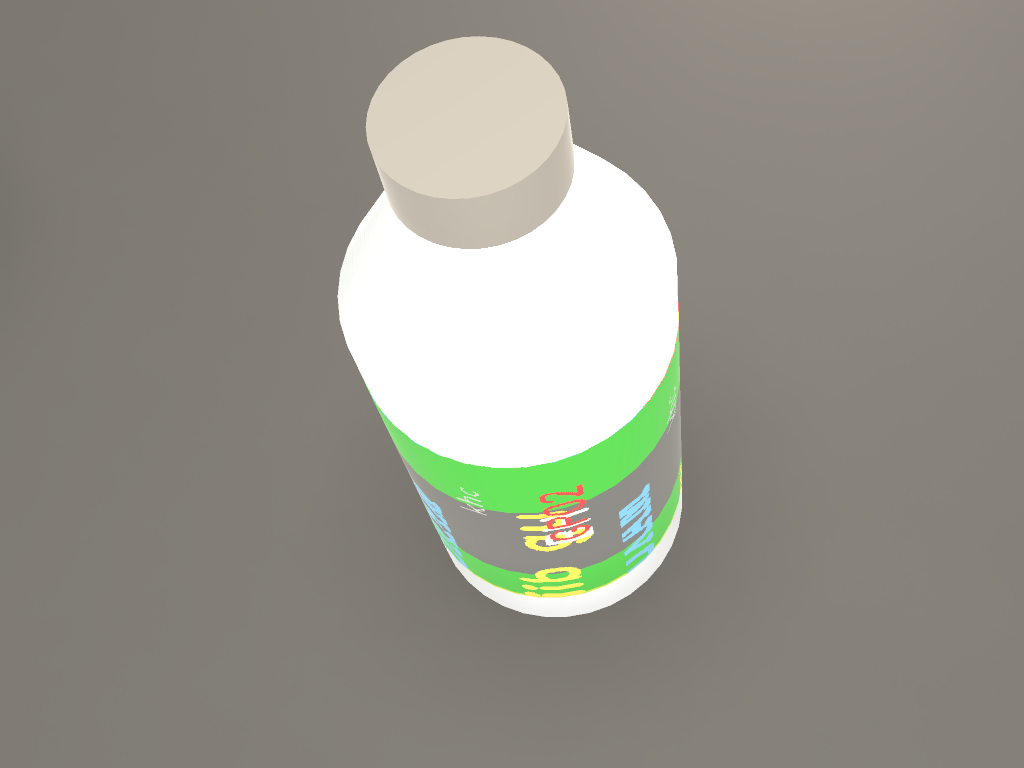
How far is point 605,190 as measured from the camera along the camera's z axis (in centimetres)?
21.4

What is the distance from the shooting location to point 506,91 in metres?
0.192

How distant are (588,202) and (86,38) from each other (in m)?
0.266

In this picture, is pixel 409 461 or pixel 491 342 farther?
pixel 409 461

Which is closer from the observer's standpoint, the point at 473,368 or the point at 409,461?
the point at 473,368

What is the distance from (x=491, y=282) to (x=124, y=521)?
0.171 metres

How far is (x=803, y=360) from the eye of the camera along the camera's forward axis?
1.084 feet

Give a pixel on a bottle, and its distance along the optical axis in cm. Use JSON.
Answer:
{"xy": [518, 330], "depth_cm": 20.6}

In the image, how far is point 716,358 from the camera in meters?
0.334

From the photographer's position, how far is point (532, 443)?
0.726ft

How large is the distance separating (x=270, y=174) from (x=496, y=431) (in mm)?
189

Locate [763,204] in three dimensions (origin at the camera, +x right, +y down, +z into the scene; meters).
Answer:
(0.068, -0.049, 0.353)

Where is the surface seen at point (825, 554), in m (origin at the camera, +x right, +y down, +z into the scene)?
(0.074, 0.040, 0.306)

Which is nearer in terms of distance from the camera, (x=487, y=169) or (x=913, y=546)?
(x=487, y=169)

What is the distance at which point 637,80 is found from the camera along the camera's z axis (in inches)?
14.90

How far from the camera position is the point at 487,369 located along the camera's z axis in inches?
8.28

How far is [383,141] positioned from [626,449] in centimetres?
7.9

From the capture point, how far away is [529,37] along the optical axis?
0.391 meters
